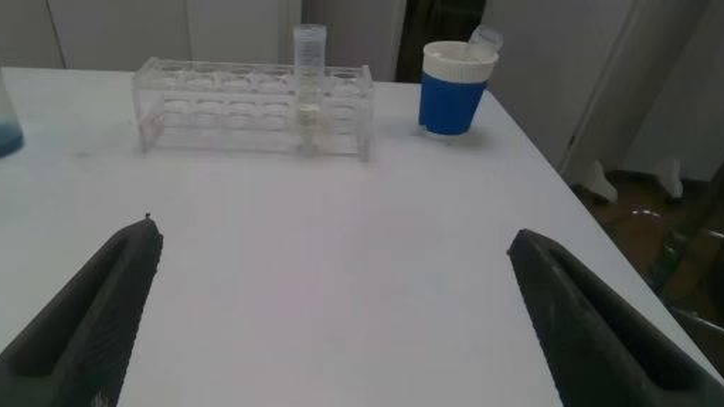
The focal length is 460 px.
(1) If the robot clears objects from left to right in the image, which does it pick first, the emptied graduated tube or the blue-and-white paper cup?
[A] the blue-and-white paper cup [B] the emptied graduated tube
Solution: [B]
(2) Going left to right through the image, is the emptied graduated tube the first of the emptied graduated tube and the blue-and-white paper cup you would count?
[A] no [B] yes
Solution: [B]
